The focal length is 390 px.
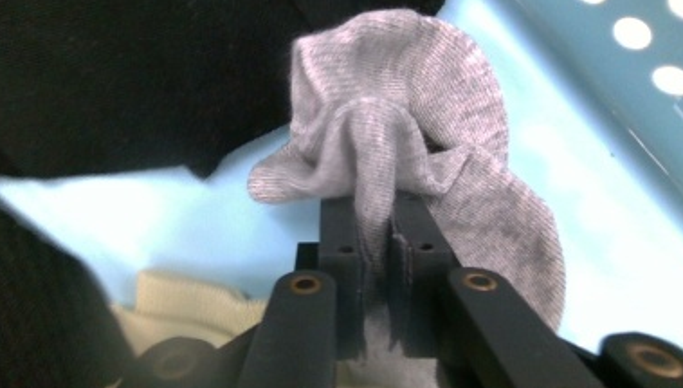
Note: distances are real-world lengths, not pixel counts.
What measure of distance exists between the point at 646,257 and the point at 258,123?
0.121m

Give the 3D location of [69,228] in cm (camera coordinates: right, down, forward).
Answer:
(-8.5, 1.1, 12.0)

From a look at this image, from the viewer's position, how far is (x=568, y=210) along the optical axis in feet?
0.391

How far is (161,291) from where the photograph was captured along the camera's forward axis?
112 mm

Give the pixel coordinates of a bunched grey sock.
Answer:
(402, 98)

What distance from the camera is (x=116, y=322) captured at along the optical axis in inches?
4.43

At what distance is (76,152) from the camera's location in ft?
0.380

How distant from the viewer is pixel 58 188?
12.0 cm

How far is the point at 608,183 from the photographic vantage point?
0.119 m

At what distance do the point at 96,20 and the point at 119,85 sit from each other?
0.019 m

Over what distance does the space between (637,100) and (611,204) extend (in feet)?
0.102

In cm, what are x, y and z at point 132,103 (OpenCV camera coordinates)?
(-6.1, -2.6, 11.2)

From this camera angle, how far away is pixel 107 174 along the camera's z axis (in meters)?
0.118

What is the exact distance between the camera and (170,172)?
120mm
